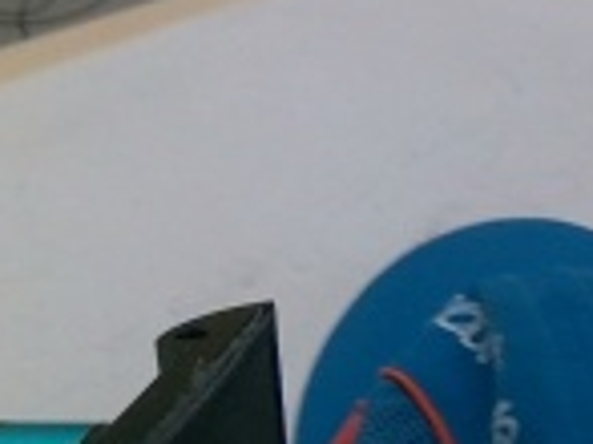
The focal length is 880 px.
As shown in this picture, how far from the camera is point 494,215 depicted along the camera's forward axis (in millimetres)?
362

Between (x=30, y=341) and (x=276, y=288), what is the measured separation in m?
0.082

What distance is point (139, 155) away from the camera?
41.5 cm

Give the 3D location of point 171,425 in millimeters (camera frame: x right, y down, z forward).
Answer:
(-11, 18, 79)

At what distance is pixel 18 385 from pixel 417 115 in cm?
23.4

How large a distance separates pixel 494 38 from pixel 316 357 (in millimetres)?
309

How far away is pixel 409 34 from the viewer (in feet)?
1.744

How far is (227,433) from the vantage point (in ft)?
0.288

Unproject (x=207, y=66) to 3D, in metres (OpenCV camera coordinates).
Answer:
(-0.043, -0.081, 0.496)

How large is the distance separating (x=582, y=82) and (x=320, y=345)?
0.258 m

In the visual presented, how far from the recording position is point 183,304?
0.322 meters

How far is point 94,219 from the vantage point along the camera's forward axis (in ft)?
1.220

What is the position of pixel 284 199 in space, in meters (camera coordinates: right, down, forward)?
(-0.003, -0.009, 0.379)

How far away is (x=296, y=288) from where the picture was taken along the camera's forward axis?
0.326 m

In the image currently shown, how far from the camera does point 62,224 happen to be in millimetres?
371

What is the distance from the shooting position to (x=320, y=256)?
0.343 meters
